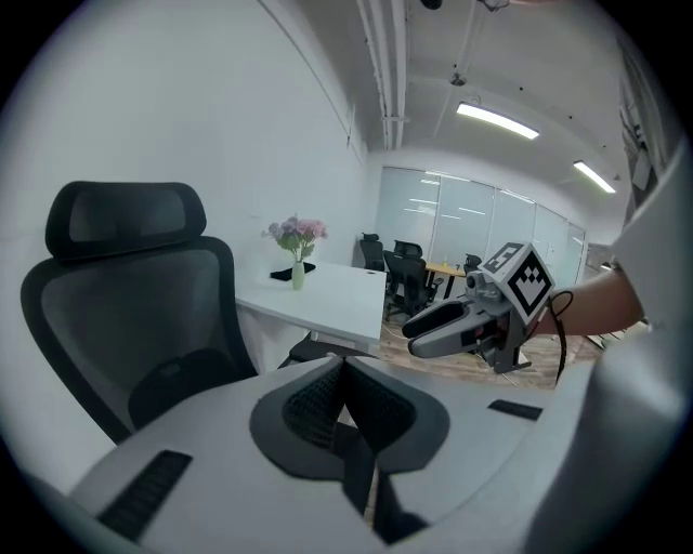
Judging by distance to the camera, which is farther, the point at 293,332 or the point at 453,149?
the point at 453,149

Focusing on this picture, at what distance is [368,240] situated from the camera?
2.88 meters

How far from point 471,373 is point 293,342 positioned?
64.22 inches

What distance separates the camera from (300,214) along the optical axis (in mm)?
1013

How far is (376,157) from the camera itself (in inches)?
101.93

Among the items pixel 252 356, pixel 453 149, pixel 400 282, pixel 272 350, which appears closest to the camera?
pixel 252 356

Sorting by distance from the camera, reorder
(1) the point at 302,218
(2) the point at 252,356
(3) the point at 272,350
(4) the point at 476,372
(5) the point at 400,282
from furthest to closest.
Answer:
(5) the point at 400,282 → (4) the point at 476,372 → (1) the point at 302,218 → (3) the point at 272,350 → (2) the point at 252,356

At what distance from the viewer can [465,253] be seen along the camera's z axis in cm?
261.6

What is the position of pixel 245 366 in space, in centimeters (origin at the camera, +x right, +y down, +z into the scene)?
(-30.9, 27.6, 42.8)

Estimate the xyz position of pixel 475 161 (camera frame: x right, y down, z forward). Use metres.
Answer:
(2.432, -2.159, 2.152)

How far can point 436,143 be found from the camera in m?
2.26

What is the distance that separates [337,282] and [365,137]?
106.70 inches

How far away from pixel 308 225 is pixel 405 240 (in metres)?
2.61

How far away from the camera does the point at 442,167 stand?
2.36 metres

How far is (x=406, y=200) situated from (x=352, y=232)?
1243mm

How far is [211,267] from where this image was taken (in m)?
0.39

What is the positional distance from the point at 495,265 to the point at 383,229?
9.685ft

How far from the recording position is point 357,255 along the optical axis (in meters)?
2.95

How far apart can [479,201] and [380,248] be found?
6.833ft

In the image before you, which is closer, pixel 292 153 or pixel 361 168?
pixel 292 153

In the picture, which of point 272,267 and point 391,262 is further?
point 391,262

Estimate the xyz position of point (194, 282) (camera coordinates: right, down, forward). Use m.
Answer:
(-0.386, 0.013, 0.333)

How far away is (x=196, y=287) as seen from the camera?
0.34 meters
